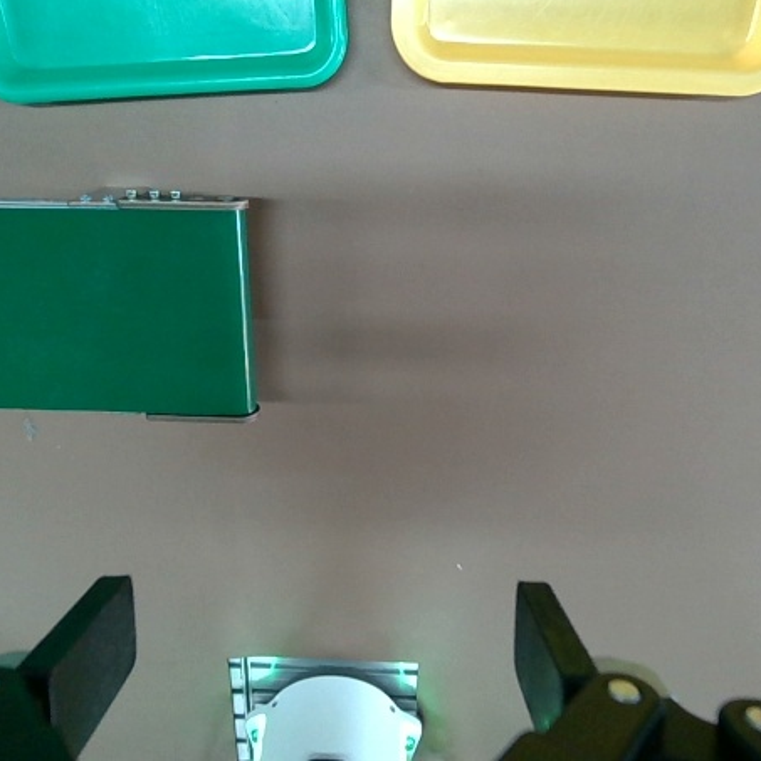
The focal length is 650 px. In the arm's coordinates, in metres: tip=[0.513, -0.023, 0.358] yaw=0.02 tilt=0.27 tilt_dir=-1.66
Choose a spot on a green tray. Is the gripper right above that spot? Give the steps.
Green tray: pixel (57, 29)
Spot straight below the gripper: (367, 261)
Offset right in the image: about -0.209 m
Offset up in the image: about 0.164 m
Image right, in the arm's axes = (cos(yaw), sin(yaw)) = (cos(0.02), sin(0.02)) = (1.000, 0.020)
Image up, in the arm's axes = (-sin(yaw), cos(yaw)) = (-0.020, 1.000)
Move = offset right * image right + offset up * image up = -0.209 * (1.000, 0.020) + 0.164 * (-0.020, 1.000) = (-0.212, 0.160) m
Target = tip + move = (0.513, -0.023) + (-0.212, 0.160) = (0.301, 0.137) m
Distance to move = sqrt((-0.212)^2 + 0.160^2) = 0.266 m
Lined up (within 0.02 m)? 0.266 >= 0.02, so no
